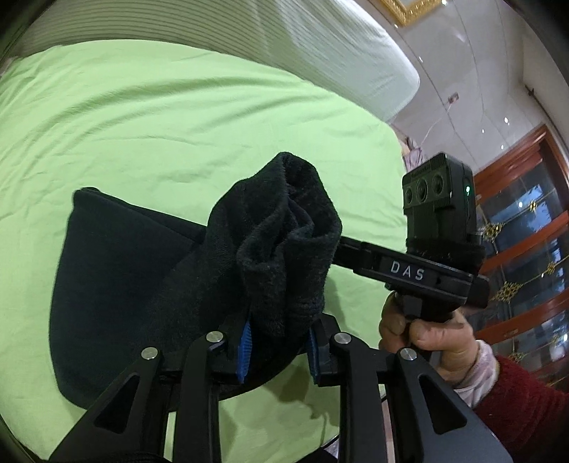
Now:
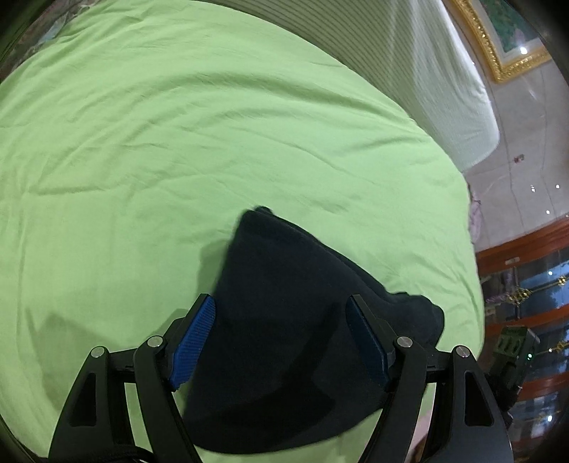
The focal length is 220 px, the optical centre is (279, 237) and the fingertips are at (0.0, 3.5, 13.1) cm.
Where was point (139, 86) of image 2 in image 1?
[31, 133]
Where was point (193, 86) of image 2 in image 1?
[65, 119]
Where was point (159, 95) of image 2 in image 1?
[43, 135]
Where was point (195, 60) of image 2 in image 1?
[68, 99]
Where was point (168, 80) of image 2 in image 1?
[48, 121]
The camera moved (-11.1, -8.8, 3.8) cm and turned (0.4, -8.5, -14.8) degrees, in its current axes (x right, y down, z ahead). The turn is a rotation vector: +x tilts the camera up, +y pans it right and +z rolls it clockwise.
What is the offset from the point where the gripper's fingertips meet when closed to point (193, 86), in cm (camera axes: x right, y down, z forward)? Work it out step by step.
Same point in image 1: (65, 119)
Lens distortion: too large to triangulate
Depth by eye ≈ 18.1 cm
Right of the camera ≈ -9.2 cm
Down from the camera ≈ -16.1 cm
Offset = (right, down, depth) - fingertips = (-9.2, -16.1, 18.1) - (0.0, 3.5, 13.1) = (-9.2, -19.6, 5.0) cm
Would closing now pinch that exact spot? no
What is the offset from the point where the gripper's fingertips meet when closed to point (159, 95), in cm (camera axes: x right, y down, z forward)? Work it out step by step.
Same point in image 1: (43, 135)
Lens distortion: too large to triangulate
Depth by eye ≈ 16.1 cm
Right of the camera ≈ -12.0 cm
Down from the camera ≈ -14.2 cm
Offset = (right, down, depth) - fingertips = (-12.0, -14.2, 16.1) - (0.0, 3.5, 13.1) = (-12.0, -17.7, 3.0) cm
Would closing now pinch that exact spot? no
